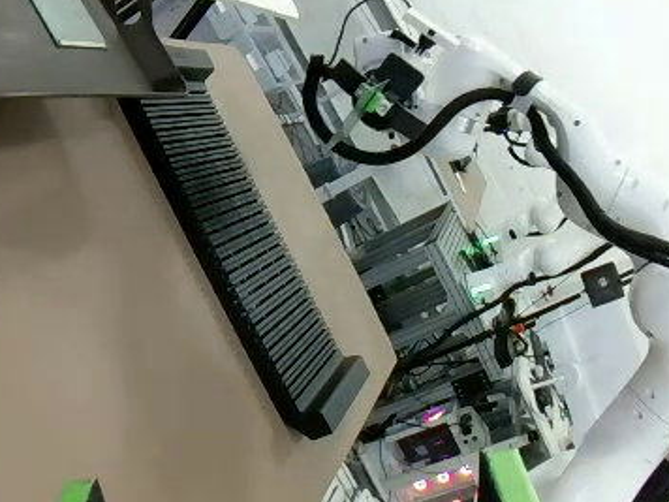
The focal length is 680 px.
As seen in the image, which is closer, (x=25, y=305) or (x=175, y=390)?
(x=25, y=305)

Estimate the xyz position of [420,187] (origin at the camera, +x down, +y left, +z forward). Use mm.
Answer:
(-374, -501, 3951)

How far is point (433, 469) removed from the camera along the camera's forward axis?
2.881 metres

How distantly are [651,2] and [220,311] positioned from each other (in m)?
4.026

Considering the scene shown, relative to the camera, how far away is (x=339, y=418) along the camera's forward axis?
78.8 cm

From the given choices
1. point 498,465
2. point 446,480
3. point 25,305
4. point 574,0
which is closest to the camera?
point 498,465

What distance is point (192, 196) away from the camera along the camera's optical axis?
2.402 feet

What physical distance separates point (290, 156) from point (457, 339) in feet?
5.879

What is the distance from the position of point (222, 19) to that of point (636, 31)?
8.231ft

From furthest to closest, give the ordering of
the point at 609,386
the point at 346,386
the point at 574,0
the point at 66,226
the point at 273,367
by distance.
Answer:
the point at 574,0, the point at 609,386, the point at 346,386, the point at 273,367, the point at 66,226

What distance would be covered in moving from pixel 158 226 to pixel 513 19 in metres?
3.896

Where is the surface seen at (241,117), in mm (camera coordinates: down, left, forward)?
(-195, 133, 972)

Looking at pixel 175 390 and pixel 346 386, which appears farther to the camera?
pixel 346 386

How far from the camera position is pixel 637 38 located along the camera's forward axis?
384.5 cm

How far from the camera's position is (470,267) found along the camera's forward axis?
287.2 cm

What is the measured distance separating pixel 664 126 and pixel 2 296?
14.065 ft

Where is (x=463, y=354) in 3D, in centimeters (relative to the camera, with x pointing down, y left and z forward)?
(41.6, -53.0, 273.1)

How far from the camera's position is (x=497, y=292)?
277.5 cm

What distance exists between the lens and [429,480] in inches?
114.16

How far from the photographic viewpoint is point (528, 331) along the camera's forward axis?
277.4 centimetres

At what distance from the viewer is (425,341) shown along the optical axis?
2.819 meters

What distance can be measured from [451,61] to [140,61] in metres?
0.371

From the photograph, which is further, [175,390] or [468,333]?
[468,333]
